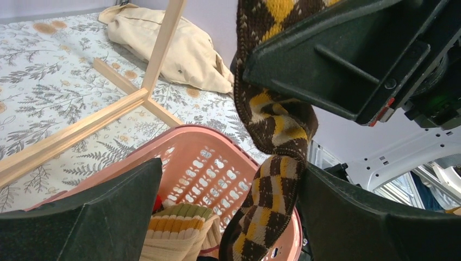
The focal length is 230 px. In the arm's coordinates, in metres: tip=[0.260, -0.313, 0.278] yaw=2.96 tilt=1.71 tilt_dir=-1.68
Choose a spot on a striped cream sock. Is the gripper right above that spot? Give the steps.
Striped cream sock: at (174, 228)
Where the gripper would land: (228, 162)
Gap right in the picture ≈ 0.011 m, ignoring height (the point only appears left of the landing spot because of the viewpoint)
Gap up in the picture ≈ 0.022 m, ignoring height (the point only appears below the landing spot because of the viewpoint)
Picture right, in the arm's axes = (cos(yaw), sin(yaw)) = (cos(2.96), sin(2.96)) = (-0.984, 0.181)
Picture up, in the arm's axes = (-sin(yaw), cos(yaw)) = (-0.181, -0.984)
Move = gap right · picture right + gap up · picture up = 0.011 · (-0.984, 0.181) + 0.022 · (-0.181, -0.984) = (-0.015, -0.020) m
Target = tip + move = (0.260, -0.313) + (-0.015, -0.020) = (0.245, -0.333) m
Length of the move = √((-0.015)² + (-0.020)²) = 0.025 m
Lined up (within 0.02 m)? 0.025 ≥ 0.02, so no
